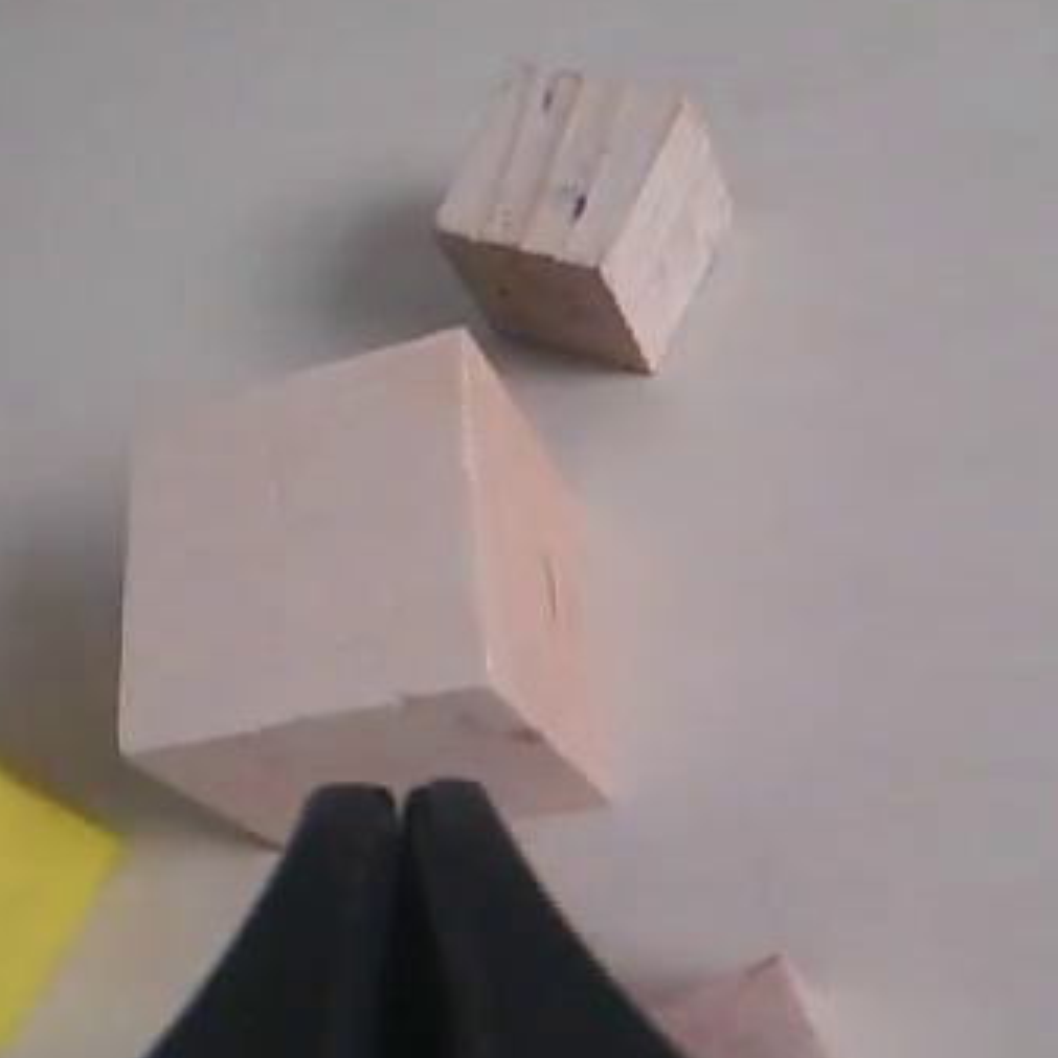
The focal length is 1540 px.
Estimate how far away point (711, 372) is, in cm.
38.6
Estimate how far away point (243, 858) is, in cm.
37.9
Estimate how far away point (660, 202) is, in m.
0.365
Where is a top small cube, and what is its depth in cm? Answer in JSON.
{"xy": [585, 215], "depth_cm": 36.1}
